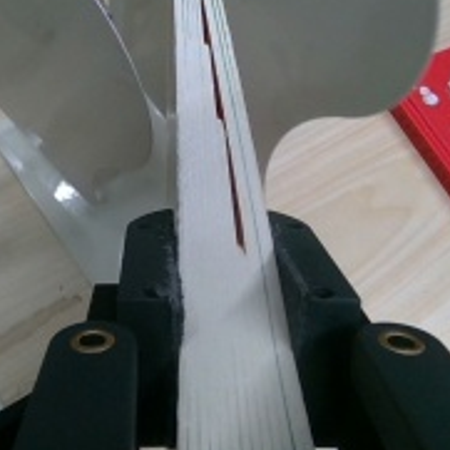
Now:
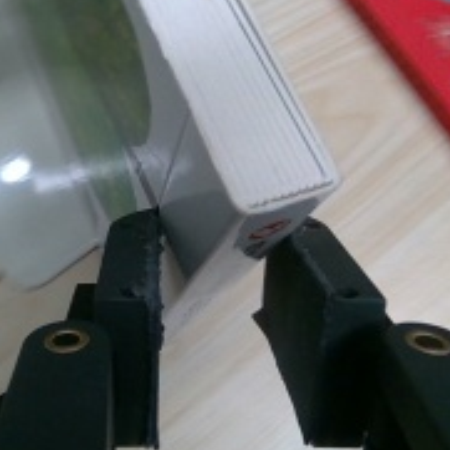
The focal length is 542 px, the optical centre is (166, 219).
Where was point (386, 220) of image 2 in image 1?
[420, 296]
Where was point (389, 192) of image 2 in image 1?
[422, 273]
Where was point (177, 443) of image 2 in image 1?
out of view
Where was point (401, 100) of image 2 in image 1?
[434, 196]
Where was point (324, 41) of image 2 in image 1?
[372, 144]
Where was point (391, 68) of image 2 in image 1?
[427, 168]
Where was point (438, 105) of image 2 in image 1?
out of view
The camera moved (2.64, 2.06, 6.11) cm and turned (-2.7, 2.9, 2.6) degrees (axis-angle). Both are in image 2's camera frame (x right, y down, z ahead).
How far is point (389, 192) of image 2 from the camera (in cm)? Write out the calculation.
In image 1: (422, 273)
Lens distortion: small
With the camera's turn undone = (422, 273) rotated by (2.7, -2.9, -2.6) degrees = (390, 236)
Disparity in y = 236 - 192 = 44 px
Pixels from centre = 236 - 219 = 17 px
Depth = (focal length * move down - pixels from centre * move ahead) / disparity = (542 * 2.06 - 17 * 6.11) / 44 = (1116.52 - 103.87) / 44 = 1012.65 / 44 = 23.0 cm
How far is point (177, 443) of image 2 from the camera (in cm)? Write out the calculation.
In image 1: out of view, so can't triangulate
Depth by eye: about 17.9 cm
